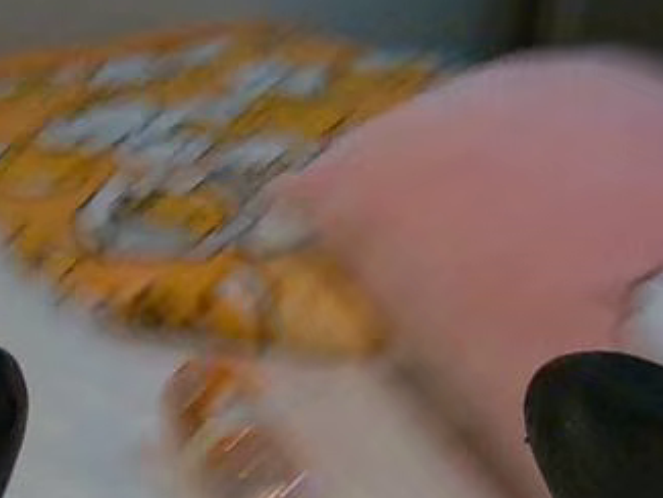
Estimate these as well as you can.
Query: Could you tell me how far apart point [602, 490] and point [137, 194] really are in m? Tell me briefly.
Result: The distance is about 0.733 metres.
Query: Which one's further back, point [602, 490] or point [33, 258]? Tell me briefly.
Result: I think point [33, 258].
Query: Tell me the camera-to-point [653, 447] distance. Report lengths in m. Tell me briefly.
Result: Point [653, 447] sits about 0.083 metres away.
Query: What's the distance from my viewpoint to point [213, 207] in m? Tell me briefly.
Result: About 0.762 metres from the camera.
